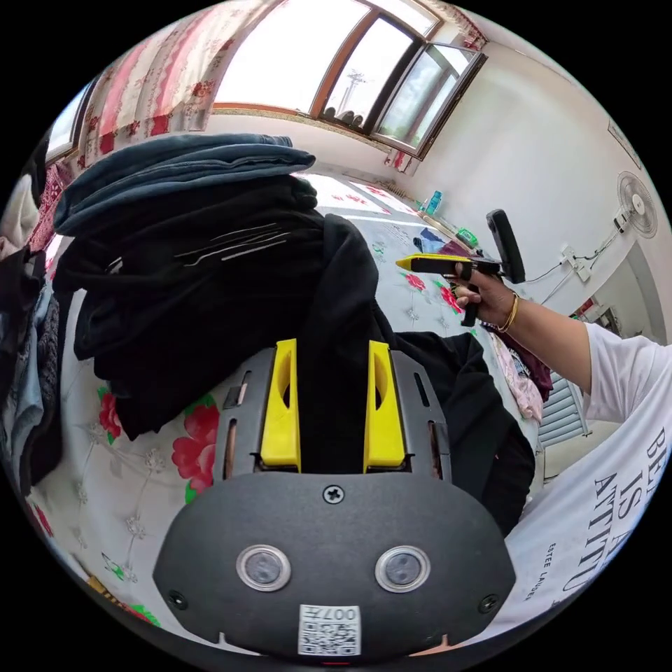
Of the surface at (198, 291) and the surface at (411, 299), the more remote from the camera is the surface at (411, 299).
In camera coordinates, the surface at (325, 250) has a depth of 22.0 centimeters.
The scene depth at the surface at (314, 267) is 21.2 centimeters.
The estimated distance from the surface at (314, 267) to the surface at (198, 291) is 12.5 centimeters.
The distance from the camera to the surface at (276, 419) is 7.2 centimeters.
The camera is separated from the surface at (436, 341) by 36.3 centimeters.
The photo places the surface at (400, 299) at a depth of 45.1 centimeters.
